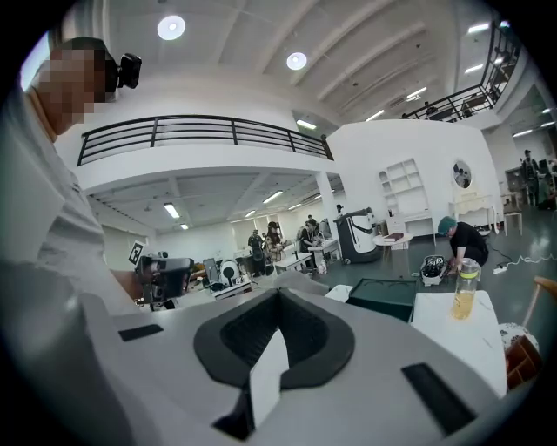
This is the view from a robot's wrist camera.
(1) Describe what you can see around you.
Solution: I'm in a large, bright indoor space with white walls, a beamed ceiling and an upper level with black railings. A person wearing a head-mounted device is close by on the left, and someone in a green cap is crouching on the right near a white table with a clear container of yellowish contents on it. More people and equipment are in the background, along with white shelves and a vanity with an oval mirror.
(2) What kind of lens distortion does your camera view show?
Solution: Strong fisheye distortion with dark corners.
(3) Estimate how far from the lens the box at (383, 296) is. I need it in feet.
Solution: About 1.2 feet.
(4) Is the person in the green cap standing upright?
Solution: No, they're crouching down.
